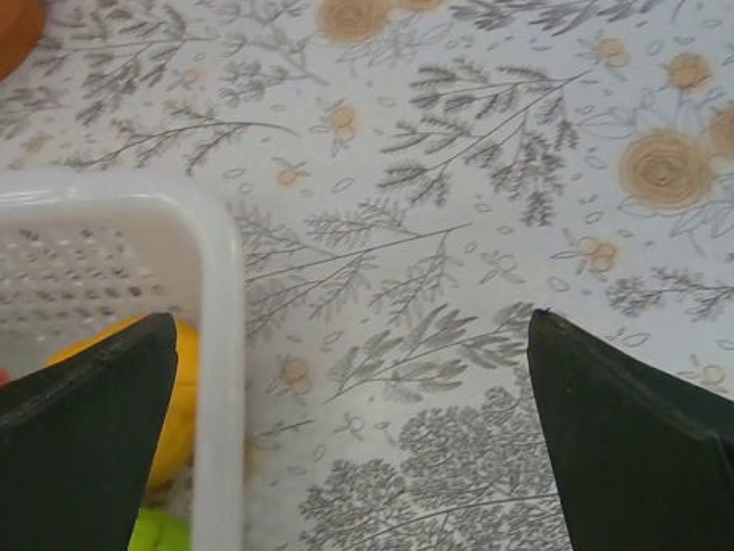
Depth of pixel <226, 174> from the viewer?
A) 0.983m
B) 0.676m
C) 0.465m
D) 0.320m
Answer: D
Calculate the distance from pixel <365, 238> to pixel <567, 182>.
A) 0.063m
B) 0.026m
C) 0.098m
D) 0.040m
Answer: C
Let me check the distance from pixel <226, 174> to pixel <437, 285>.
A) 0.077m
B) 0.123m
C) 0.049m
D) 0.031m
Answer: B
